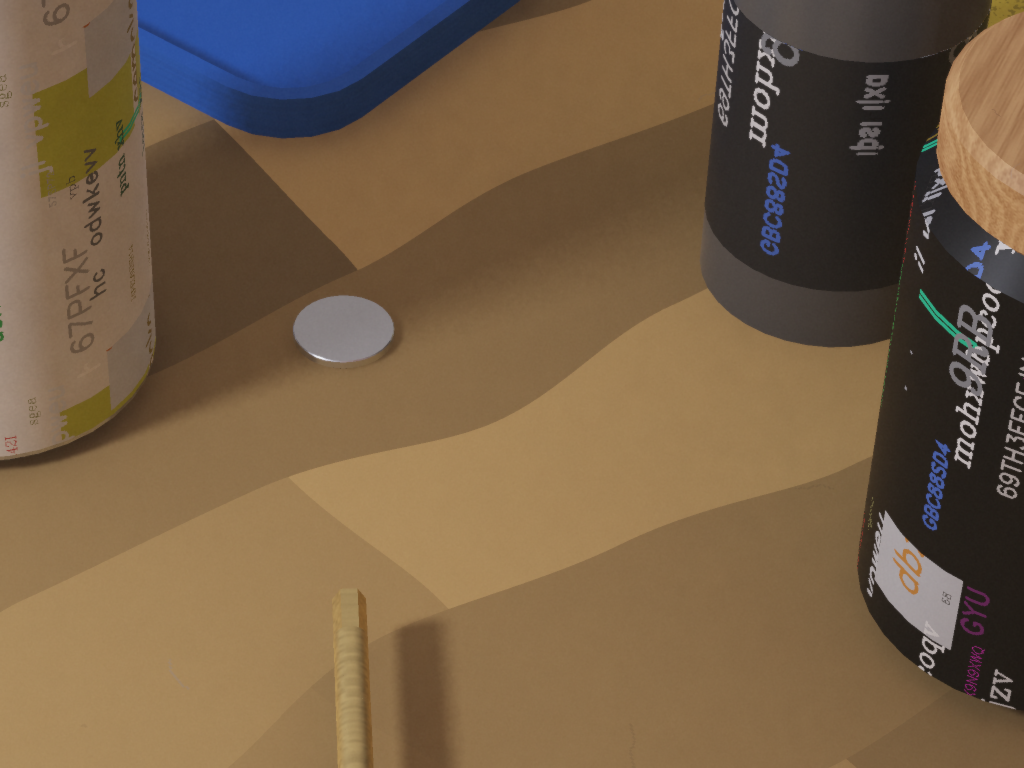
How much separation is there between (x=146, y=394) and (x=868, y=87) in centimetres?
15.4

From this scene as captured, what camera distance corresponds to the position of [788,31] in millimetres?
595

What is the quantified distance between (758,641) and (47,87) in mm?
164

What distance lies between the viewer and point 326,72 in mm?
700

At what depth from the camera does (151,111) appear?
2.272 feet

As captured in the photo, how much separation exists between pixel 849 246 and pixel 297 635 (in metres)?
0.14

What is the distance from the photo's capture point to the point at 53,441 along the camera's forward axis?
60.5cm

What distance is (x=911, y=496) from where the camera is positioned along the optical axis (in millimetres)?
549

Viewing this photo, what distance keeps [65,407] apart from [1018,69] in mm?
196

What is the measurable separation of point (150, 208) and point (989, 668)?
8.42 inches

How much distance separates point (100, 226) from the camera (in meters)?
0.58

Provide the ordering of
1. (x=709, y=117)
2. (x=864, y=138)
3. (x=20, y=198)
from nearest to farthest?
(x=20, y=198)
(x=864, y=138)
(x=709, y=117)

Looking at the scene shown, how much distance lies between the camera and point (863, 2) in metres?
0.58

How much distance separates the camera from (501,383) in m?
0.63

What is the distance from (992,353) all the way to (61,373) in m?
0.18

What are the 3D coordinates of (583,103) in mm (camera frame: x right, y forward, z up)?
(16, 700, 62)

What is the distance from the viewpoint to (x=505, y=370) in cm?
63.3

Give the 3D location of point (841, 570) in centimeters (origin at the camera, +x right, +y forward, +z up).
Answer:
(6.2, 59.5, -3.5)

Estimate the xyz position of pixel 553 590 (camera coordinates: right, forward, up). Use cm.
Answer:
(0.8, 58.8, -3.9)

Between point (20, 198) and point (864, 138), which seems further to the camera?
point (864, 138)

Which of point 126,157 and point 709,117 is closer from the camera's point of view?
point 126,157

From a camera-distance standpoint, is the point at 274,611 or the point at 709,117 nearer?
the point at 274,611

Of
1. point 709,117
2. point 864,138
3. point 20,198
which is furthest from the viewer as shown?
point 709,117
